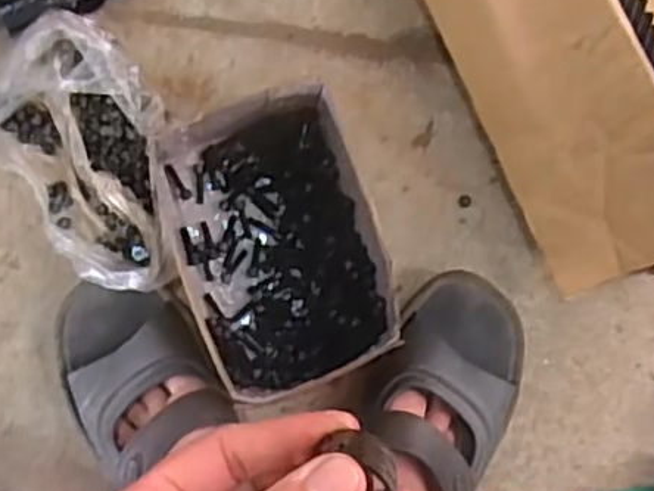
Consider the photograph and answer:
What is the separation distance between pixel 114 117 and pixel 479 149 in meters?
0.294

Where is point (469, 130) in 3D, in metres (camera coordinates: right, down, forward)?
(0.114, -0.092, 0.708)

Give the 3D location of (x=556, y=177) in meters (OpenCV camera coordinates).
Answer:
(0.170, -0.049, 0.653)

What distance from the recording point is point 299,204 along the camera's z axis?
66.3 centimetres

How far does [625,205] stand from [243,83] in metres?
0.308

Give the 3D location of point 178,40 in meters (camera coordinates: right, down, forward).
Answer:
(-0.121, -0.164, 0.697)

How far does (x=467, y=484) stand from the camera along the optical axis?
61.5 cm

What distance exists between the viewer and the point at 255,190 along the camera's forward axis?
0.680 meters

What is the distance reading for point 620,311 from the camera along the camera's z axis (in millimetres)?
707

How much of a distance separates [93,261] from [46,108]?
0.132m

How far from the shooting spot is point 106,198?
649mm

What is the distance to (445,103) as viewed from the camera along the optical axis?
0.713 m

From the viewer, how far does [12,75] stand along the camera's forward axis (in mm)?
609

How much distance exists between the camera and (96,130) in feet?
2.199

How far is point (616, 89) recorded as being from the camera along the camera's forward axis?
603 millimetres

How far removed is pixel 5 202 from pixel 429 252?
340mm
